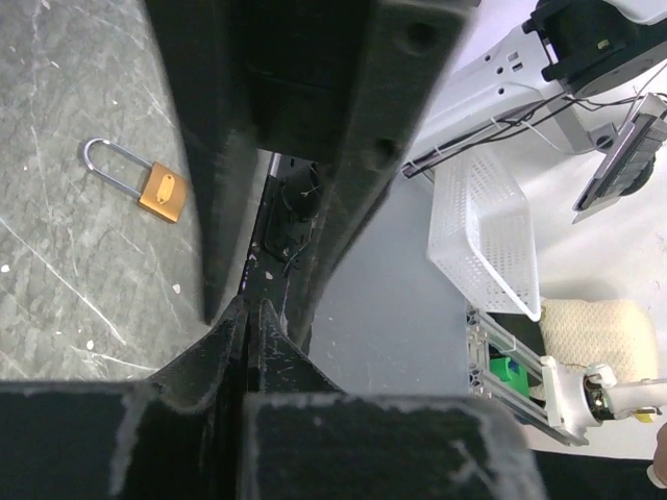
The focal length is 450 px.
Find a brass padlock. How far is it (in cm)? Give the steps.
Position in the image: (161, 197)
Edge pixels: (82, 149), (184, 202)
Span in pixels = sqrt((184 - 82)**2 + (202 - 149)**2) = 115 px
Physical span ~ 11.6 cm
Depth = focal length * physical span / span in pixels = 450 * 11.6 / 115 = 45.4 cm
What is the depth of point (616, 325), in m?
1.439
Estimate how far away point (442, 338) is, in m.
0.783
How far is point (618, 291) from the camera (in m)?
1.561
